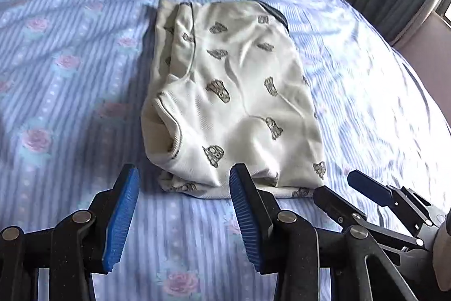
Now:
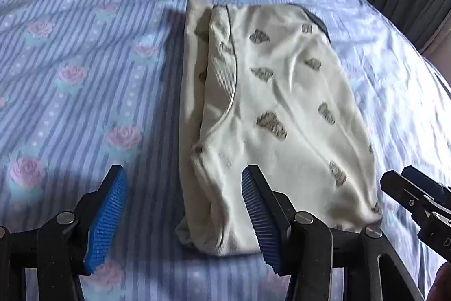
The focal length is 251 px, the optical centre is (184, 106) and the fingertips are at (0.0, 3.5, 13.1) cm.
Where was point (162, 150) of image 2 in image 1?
[142, 120]
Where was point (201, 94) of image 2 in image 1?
[166, 71]
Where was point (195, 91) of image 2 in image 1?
[161, 69]
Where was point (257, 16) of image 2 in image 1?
[217, 11]
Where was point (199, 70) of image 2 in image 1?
[166, 56]
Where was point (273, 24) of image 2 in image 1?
[231, 17]
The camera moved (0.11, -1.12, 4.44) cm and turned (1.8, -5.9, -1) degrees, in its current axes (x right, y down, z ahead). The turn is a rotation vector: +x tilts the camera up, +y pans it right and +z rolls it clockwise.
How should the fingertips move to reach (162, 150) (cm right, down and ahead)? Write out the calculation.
Match in image 1: (142, 120)
Lens distortion: small
With the camera's turn undone = (142, 120) rotated by (-1.8, 5.9, 1) degrees = (168, 127)
Shift in y = 127 - 150 = -23 px
Pixels from centre = 127 - 106 = 21 px
Depth = (focal length * move down - pixels from centre * move ahead) / shift = (251 * (-1.12) - 21 * 4.44) / (-23) = (-281.12 - 93.24) / (-23) = -374.36 / (-23) = 16.3 cm
Right of the camera = (x - centre x) * depth / focal length = (162 - 184) * 16.3 / 251 = -1.4 cm
Down from the camera = (y - centre y) * depth / focal length = (150 - 106) * 16.3 / 251 = 2.9 cm
From the fingertips = (right, down, depth) - fingertips = (-1.4, 2.9, 16.3) - (0.0, 3.5, 13.1) = (-1.4, -0.6, 3.2) cm
Between the fingers? no
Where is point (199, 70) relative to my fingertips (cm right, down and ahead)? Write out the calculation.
Match in image 1: (166, 56)
Lens distortion: small
With the camera's turn undone = (166, 56) rotated by (-1.8, 5.9, 1) degrees = (193, 64)
Shift in x = 193 - 199 = -6 px, too small to triangulate
Depth: about 19.7 cm
Right of the camera = (x - centre x) * depth / focal length = (199 - 184) * 19.7 / 251 = 1.2 cm
Down from the camera = (y - centre y) * depth / focal length = (70 - 106) * 19.7 / 251 = -2.8 cm
From the fingertips = (right, down, depth) - fingertips = (1.2, -2.8, 19.7) - (0.0, 3.5, 13.1) = (1.2, -6.3, 6.6) cm
Between the fingers? no
